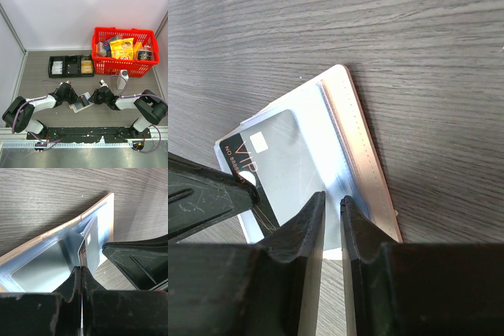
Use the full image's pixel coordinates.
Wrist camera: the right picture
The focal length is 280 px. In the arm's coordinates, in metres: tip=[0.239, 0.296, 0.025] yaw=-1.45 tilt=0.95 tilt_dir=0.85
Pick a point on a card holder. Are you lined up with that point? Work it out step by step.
Card holder: pixel (357, 133)
Where the gripper would land, going straight down: (334, 199)
Error right in the picture ≈ 0.013 m
Error up in the picture ≈ 0.037 m
Picture right, in the arm's axes = (cos(yaw), sin(yaw)) = (cos(-1.45), sin(-1.45)) = (0.121, -0.993)
Picture up, in the arm's axes = (-sin(yaw), cos(yaw)) = (0.993, 0.121)
Move = error right × picture right + error up × picture up = 0.013 × (0.121, -0.993) + 0.037 × (0.993, 0.121) = (0.038, -0.008) m
New position = tip + move = (0.239, 0.296) + (0.038, -0.008) = (0.277, 0.288) m
Distance to move = √(0.038² + (-0.008)²) = 0.039 m
Lined up (within 0.02 m)? 0.039 ≥ 0.02, so no
